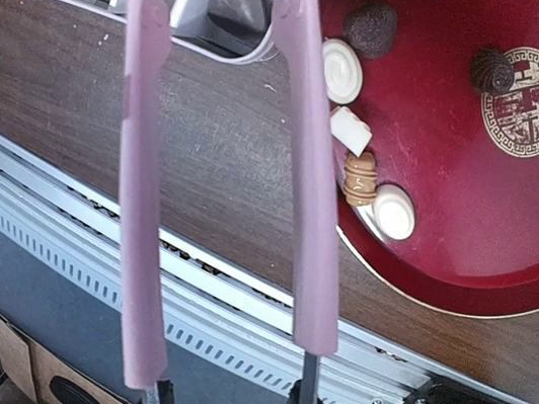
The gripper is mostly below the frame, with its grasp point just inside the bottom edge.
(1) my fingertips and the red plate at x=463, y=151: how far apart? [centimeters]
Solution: 19
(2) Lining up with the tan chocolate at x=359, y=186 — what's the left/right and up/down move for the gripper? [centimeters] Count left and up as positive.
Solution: [-8, 2]
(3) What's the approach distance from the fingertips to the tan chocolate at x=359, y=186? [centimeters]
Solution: 12
